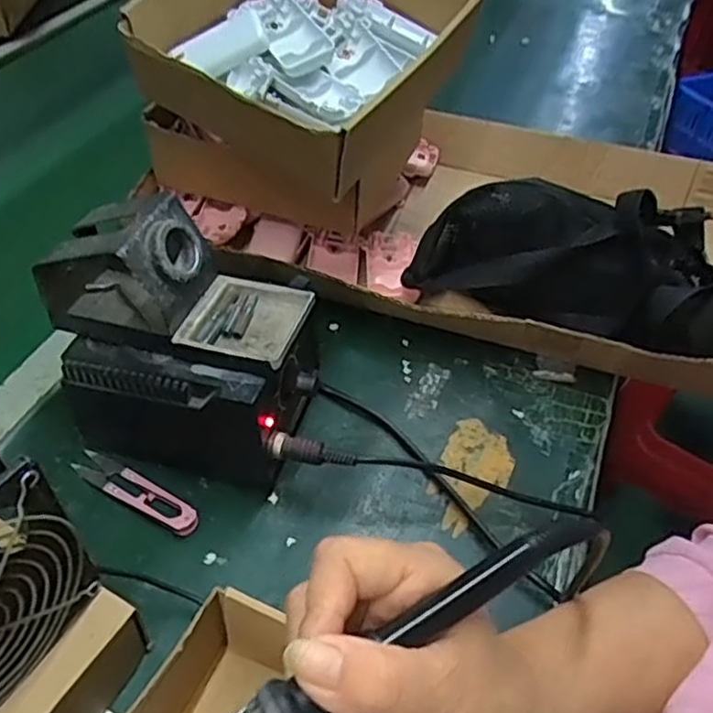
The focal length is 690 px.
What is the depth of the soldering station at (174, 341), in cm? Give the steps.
Edge pixels: (173, 194), (173, 465)
True size ≈ 18.2 cm
Apparent size = 465 − 194 = 271 px
Depth = focal length × true size / apparent size = 690 × 18.2 / 271 = 46.3 cm
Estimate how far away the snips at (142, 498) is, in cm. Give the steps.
Edge pixels: (73, 463), (191, 534)
True size ≈ 9.4 cm
Apparent size = √((191 − 73)² + (534 − 463)²) = 138 px
Depth = focal length × true size / apparent size = 690 × 9.4 / 138 = 47.0 cm
